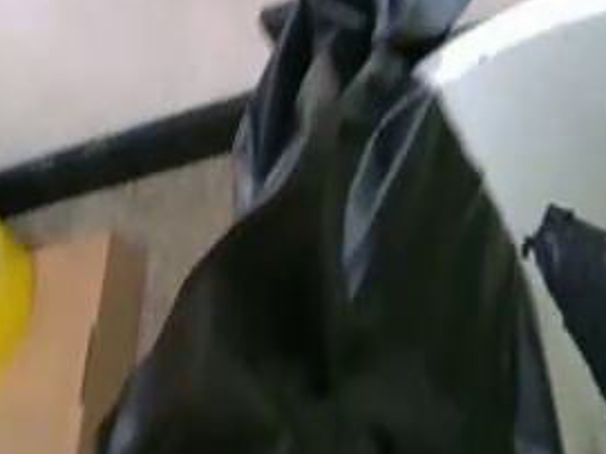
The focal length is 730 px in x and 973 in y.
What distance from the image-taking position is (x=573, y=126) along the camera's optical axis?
0.983 ft

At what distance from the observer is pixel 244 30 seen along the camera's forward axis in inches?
22.33

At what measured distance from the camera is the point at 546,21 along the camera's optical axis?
27.9 cm

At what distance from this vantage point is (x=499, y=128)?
296 millimetres

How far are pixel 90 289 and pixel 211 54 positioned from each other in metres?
0.175

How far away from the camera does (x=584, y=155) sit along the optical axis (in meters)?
0.305

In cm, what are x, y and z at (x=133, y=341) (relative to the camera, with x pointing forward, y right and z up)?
(61.3, -14.5, -7.3)

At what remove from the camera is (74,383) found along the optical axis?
21.90 inches

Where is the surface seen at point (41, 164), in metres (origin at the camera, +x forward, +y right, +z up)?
(0.691, -0.258, 0.046)

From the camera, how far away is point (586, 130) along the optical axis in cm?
30.0

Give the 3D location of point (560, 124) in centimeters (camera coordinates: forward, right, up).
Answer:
(29.9, 9.3, 2.9)

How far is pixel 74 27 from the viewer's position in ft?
1.872

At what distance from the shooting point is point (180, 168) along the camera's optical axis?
2.232 feet
